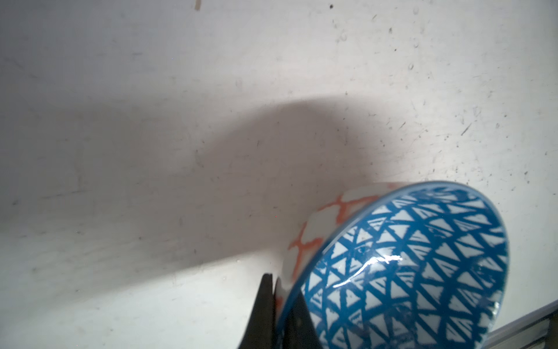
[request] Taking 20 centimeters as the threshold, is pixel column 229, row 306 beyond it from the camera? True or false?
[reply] false
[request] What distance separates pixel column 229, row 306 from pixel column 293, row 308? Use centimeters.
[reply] 7.4 centimeters
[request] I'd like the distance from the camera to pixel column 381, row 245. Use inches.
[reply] 5.0 inches
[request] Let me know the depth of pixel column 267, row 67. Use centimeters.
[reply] 10.1 centimeters
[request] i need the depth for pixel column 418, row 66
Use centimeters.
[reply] 12.3 centimeters
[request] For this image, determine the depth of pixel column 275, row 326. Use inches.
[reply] 2.6 inches
